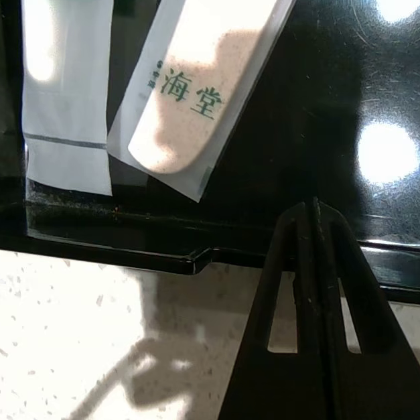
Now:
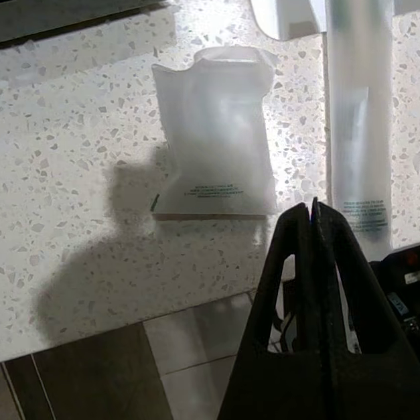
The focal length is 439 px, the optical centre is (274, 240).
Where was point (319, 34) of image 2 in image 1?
out of view
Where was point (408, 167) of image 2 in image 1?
out of view
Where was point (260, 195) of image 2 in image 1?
out of view
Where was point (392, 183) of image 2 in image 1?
out of view
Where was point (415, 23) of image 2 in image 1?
out of view
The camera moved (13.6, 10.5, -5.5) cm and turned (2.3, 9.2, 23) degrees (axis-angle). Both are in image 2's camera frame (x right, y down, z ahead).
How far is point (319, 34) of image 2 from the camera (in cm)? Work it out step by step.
In image 1: out of view, so can't triangulate
Depth by eye ≈ 24.4 cm
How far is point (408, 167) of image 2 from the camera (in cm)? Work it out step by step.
In image 1: out of view, so can't triangulate
Depth by eye ≈ 25.7 cm
